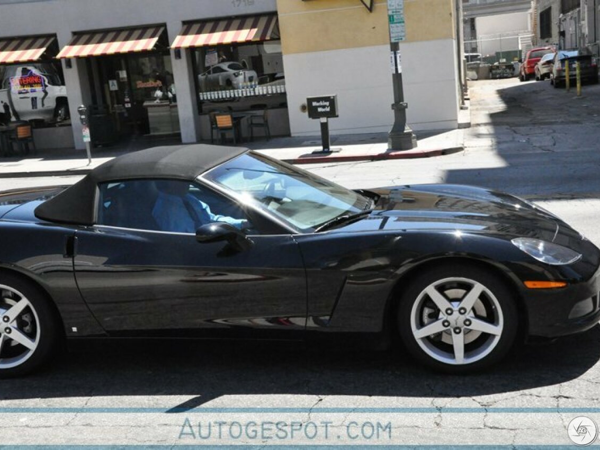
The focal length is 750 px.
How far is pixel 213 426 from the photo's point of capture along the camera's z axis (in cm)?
401

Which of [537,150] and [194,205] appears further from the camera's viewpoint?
[537,150]

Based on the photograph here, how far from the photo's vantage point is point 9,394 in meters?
4.64

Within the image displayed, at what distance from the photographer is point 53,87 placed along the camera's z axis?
23.1m

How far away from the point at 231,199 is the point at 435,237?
128 centimetres

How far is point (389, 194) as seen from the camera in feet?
18.5

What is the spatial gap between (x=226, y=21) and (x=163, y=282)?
17744 millimetres

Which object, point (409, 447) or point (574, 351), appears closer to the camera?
point (409, 447)

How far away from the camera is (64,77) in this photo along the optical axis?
74.1 ft

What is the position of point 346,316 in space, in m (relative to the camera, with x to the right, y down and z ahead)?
(0.27, 0.54, 4.37)

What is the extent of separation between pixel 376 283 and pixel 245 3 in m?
18.2

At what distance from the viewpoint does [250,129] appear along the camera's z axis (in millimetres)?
21966

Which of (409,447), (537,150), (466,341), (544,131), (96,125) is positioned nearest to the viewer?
(409,447)

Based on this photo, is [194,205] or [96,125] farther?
[96,125]

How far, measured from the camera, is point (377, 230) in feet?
14.7

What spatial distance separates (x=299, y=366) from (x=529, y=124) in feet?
55.9

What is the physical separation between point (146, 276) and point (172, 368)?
69 cm

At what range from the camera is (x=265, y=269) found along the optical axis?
4.41 metres

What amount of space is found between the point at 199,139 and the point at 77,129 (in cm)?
384

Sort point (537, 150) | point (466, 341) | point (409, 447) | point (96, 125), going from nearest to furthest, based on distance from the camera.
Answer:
point (409, 447) < point (466, 341) < point (537, 150) < point (96, 125)

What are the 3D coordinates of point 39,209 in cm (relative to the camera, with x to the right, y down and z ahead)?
(-172, -10, 497)

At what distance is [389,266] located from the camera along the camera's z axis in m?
4.29

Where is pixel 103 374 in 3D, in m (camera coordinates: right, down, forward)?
(-1.27, 0.97, 4.85)
